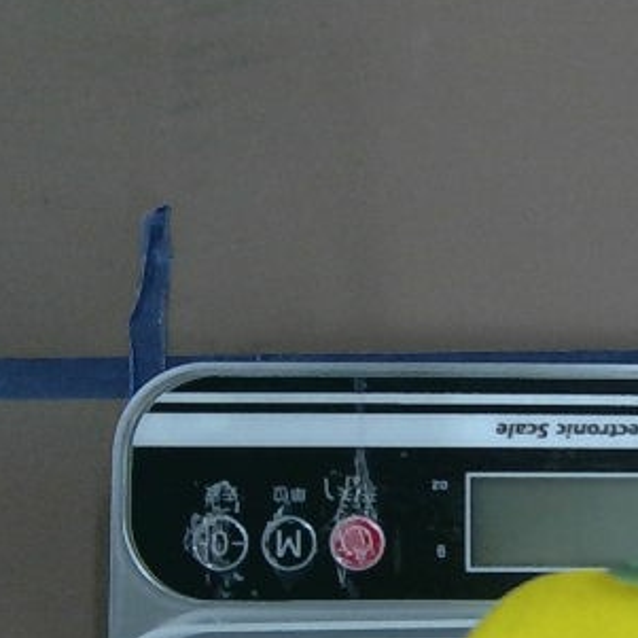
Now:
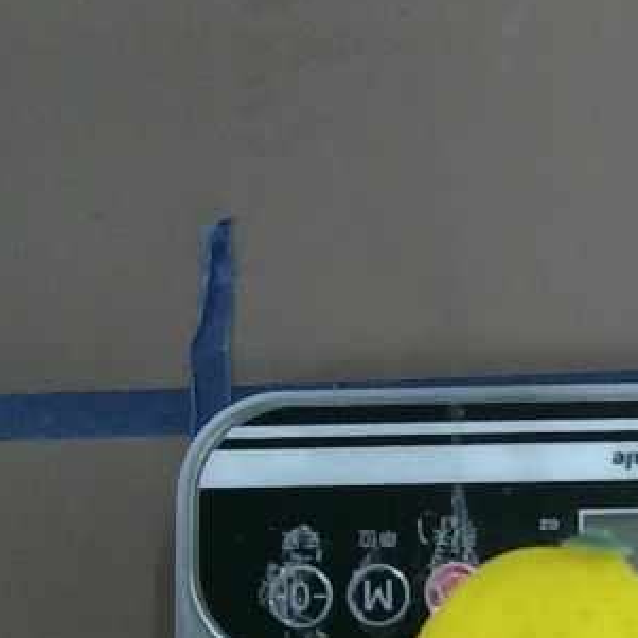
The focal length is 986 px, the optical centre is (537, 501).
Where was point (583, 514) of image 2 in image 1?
[470, 476]
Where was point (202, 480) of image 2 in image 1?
[134, 439]
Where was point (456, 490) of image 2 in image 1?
[359, 453]
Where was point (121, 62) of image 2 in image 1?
[71, 61]
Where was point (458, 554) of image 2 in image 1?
[359, 509]
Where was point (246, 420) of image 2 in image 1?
[175, 387]
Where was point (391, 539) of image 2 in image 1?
[300, 494]
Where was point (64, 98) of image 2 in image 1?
[18, 92]
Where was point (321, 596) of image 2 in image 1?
[238, 543]
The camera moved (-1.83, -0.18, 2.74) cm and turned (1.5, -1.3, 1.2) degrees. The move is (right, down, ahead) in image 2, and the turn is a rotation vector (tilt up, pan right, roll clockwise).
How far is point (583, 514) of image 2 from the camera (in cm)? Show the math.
Match in image 1: (470, 476)
Lens distortion: small
With the camera's turn undone = (470, 476) rotated by (-1.5, 1.3, -1.2) degrees = (492, 503)
Shift in x = 492 − 583 = -91 px
Pixels from centre = 492 − 537 = -45 px
Depth = (focal length × move right − pixels from centre × move ahead) / shift = (986 × (-1.83) − (-45) × 2.74) / (-91) = (-1804.38 − (-123.3)) / (-91) = -1681.08 / (-91) = 18.5 cm
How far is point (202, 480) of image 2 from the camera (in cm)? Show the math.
Match in image 1: (134, 439)
Lens distortion: small
With the camera's turn undone = (134, 439) rotated by (-1.5, 1.3, -1.2) degrees = (159, 473)
Shift in x = 159 − 202 = -43 px
Pixels from centre = 159 − 537 = -378 px
Depth = (focal length × move right − pixels from centre × move ahead) / shift = (986 × (-1.83) − (-378) × 2.74) / (-43) = (-1804.38 − (-1035.72)) / (-43) = -768.66 / (-43) = 17.9 cm
